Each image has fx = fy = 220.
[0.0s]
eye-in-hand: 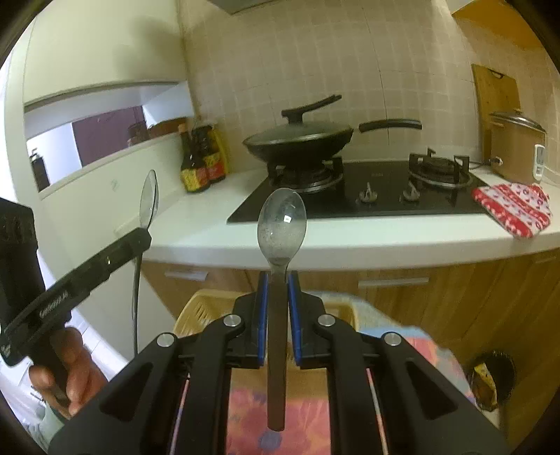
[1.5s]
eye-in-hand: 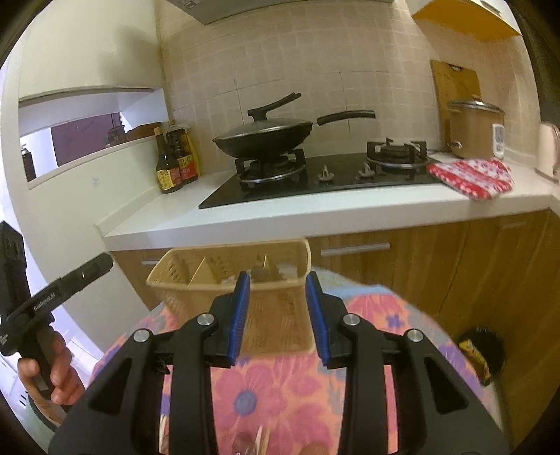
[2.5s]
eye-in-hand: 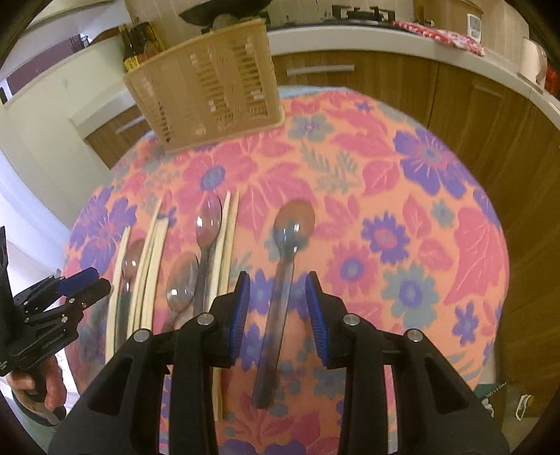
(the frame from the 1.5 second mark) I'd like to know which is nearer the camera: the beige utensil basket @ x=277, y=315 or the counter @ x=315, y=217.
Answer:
The beige utensil basket.
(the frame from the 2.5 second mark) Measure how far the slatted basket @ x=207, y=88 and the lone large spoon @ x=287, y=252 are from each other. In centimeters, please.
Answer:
20.5 centimetres.
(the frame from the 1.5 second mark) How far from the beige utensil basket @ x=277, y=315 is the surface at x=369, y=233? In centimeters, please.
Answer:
26.5 centimetres.
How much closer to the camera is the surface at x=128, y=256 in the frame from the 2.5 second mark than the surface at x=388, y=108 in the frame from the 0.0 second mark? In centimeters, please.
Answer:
46.8 centimetres.
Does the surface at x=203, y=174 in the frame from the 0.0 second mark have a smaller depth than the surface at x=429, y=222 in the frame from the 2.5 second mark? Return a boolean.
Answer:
False
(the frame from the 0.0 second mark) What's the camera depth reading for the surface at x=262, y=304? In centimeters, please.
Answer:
9.0 centimetres.
